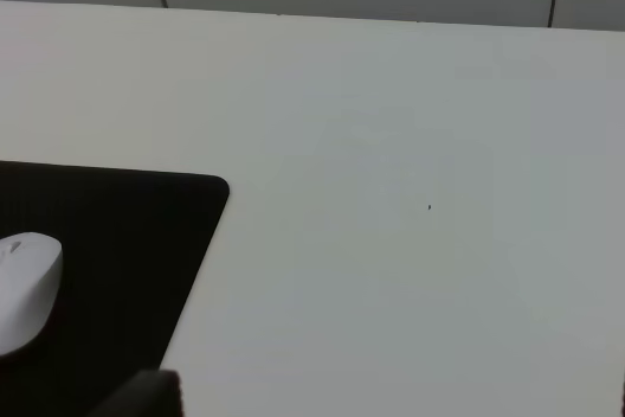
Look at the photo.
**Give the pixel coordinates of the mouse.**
<24, 289>

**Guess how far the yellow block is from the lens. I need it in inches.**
I can't answer that: there isn't a yellow block in the photo.

